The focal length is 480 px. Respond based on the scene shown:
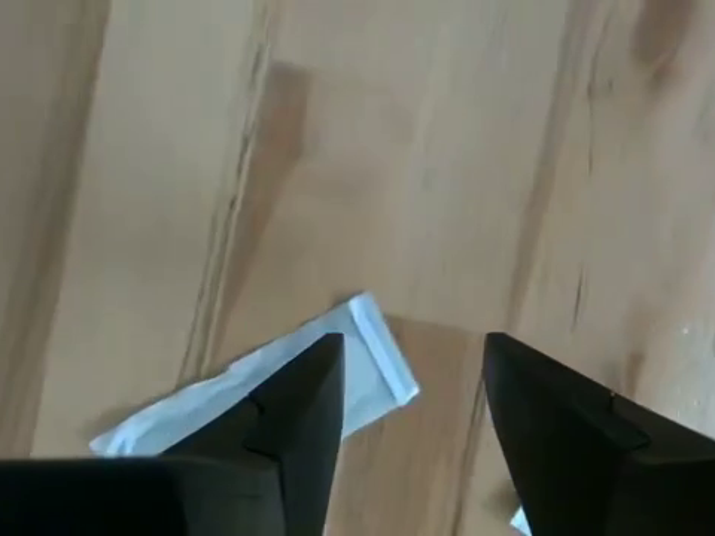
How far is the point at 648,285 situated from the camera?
0.148m

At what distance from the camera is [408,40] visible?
137 mm

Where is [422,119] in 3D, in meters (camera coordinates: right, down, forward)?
(0.019, -0.043, 0.140)

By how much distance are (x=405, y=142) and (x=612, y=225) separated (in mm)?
69

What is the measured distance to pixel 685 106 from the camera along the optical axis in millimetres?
143

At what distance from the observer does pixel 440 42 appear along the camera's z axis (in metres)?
0.138

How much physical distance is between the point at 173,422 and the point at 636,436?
5.00 inches

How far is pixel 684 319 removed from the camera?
0.492 ft

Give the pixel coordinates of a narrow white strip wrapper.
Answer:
[242, 380]

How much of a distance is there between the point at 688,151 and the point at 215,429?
6.17 inches

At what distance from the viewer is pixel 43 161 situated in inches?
5.35

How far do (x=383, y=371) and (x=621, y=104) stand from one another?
10.9 cm

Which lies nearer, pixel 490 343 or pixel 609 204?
pixel 490 343

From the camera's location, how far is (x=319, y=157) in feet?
0.457

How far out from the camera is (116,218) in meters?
0.138

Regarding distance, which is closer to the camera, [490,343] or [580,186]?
[490,343]

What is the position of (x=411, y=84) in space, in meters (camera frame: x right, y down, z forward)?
(0.016, -0.053, 0.138)

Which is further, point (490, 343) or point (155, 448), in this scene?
point (155, 448)
